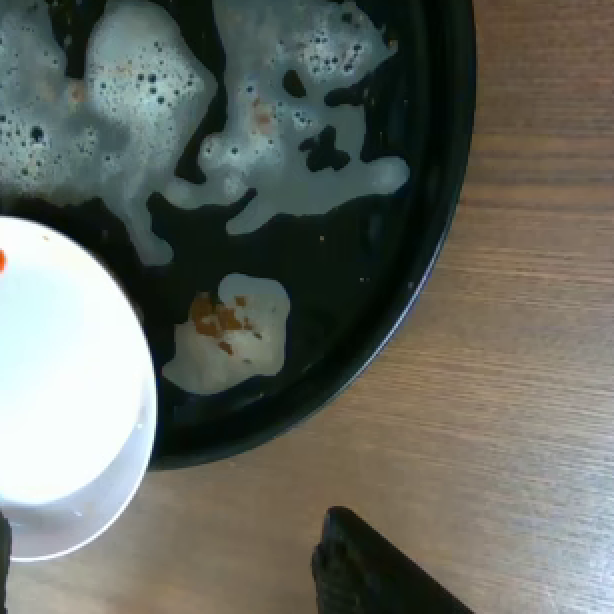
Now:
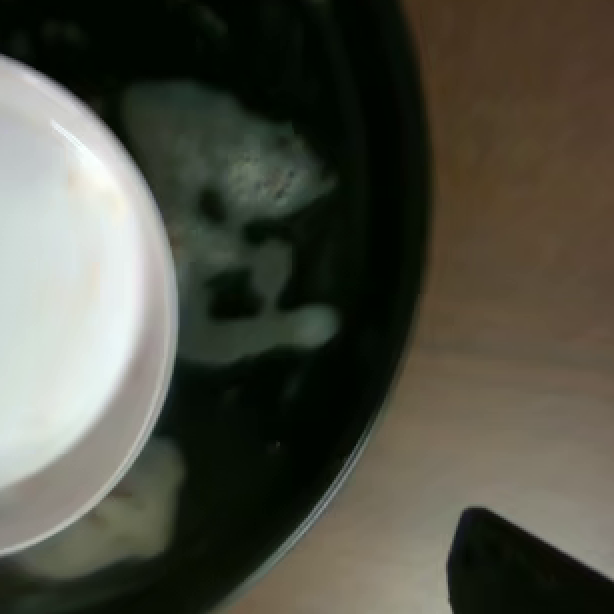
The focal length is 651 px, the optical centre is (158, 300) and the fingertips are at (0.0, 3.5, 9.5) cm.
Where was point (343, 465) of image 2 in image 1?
[414, 287]
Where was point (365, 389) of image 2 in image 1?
[428, 224]
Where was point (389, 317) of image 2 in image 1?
[447, 160]
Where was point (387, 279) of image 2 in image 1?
[445, 126]
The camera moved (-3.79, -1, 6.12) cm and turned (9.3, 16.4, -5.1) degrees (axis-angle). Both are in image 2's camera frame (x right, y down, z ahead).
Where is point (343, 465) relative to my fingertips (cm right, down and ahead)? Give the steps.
Match in image 1: (414, 287)
Lens distortion: small
Without the rotation = (414, 287) rotated by (-9.3, -16.4, 5.1) degrees = (213, 405)
Disparity in x = 213 − 343 = -130 px
Pixels from centre = 213 − 158 = 55 px
Depth = (focal length × move right − pixels from centre × move ahead) / disparity = (651 × (-3.79) − 55 × 6.12) / (-130) = (-2467.29 − 336.6) / (-130) = -2803.89 / (-130) = 21.6 cm
Right of the camera = (x − centre x) × depth / focal length = (343 − 158) × 21.6 / 651 = 6.1 cm
Down from the camera = (y − centre y) × depth / focal length = (465 − 300) × 21.6 / 651 = 5.5 cm
From the fingertips = (right, down, depth) − fingertips = (6.1, 5.5, 21.6) − (0.0, 3.5, 9.5) = (6.1, 2.0, 12.1) cm
Is that point where the fingertips would close? no
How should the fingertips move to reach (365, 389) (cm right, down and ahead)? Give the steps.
Match in image 1: (428, 224)
Lens distortion: small
Without the rotation = (428, 224) rotated by (-9.3, -16.4, 5.1) degrees = (228, 347)
Disparity in x = 228 − 365 = -137 px
Pixels from centre = 228 − 158 = 70 px
Depth = (focal length × move right − pixels from centre × move ahead) / disparity = (651 × (-3.79) − 70 × 6.12) / (-137) = (-2467.29 − 428.4) / (-137) = -2895.69 / (-137) = 21.1 cm
Right of the camera = (x − centre x) × depth / focal length = (365 − 158) × 21.1 / 651 = 6.7 cm
Down from the camera = (y − centre y) × depth / focal length = (389 − 300) × 21.1 / 651 = 2.9 cm
From the fingertips = (right, down, depth) − fingertips = (6.7, 2.9, 21.1) − (0.0, 3.5, 9.5) = (6.7, -0.6, 11.6) cm
Is that point where the fingertips would close? no
